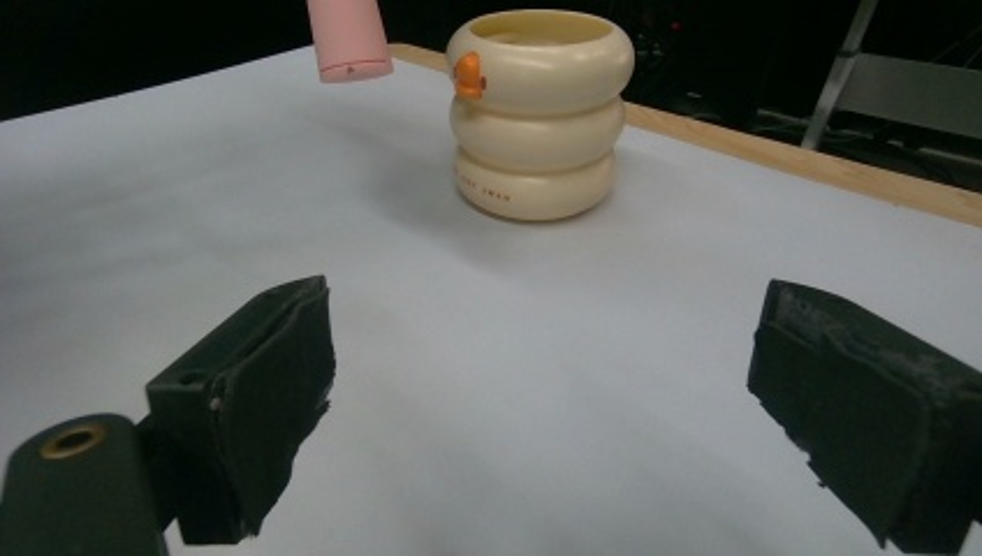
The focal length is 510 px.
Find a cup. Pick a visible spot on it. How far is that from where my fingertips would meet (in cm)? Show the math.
Where the fingertips would meet: pixel (529, 307), depth ≈ 11.2 cm
Cup: pixel (538, 119), depth ≈ 26.0 cm
Ahead = object depth - fingertip depth = 26.0 - 11.2 = 14.8 cm
Right of the fingertips ≈ 1.6 cm
Down from the fingertips ≈ -8.8 cm
Distance = sqrt(ahead^2 + right^2 + down^2) = sqrt(14.8^2 + 1.6^2 + (-8.8)^2) = 17.3 cm
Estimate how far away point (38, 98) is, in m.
0.572
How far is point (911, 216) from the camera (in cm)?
30.0
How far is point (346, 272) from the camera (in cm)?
26.7
